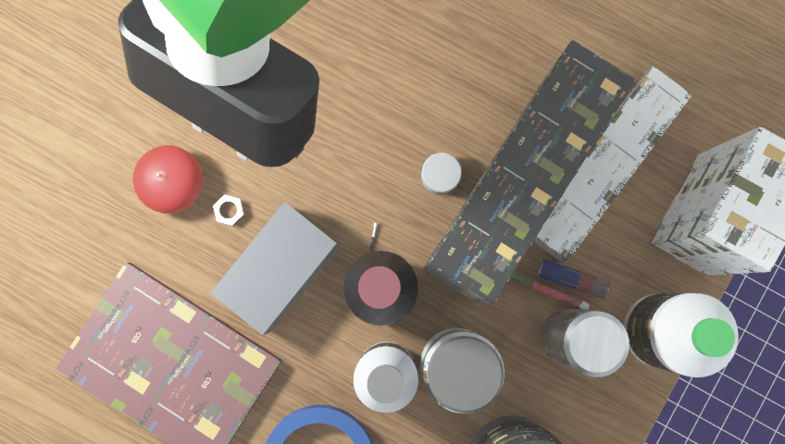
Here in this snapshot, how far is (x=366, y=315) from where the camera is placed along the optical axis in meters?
0.771

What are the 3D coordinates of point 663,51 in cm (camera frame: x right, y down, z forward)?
(26.0, -16.4, 94.1)

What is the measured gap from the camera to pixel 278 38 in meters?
0.942

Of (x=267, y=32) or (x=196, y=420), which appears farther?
(x=196, y=420)

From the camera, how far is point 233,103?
583 mm

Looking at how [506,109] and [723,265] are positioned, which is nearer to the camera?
[723,265]

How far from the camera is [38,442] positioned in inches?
35.99

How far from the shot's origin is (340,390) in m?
0.918

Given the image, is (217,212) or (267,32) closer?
(267,32)

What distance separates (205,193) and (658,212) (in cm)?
43.0

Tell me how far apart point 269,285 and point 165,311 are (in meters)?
0.112

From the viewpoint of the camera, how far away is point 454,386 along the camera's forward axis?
79.8 centimetres

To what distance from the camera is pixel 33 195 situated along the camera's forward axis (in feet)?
3.054

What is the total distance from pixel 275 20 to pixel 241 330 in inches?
17.93

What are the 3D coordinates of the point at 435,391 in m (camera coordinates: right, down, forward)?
(0.035, 0.138, 0.798)

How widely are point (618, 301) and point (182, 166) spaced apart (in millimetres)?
422

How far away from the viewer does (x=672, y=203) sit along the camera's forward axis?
0.924 metres
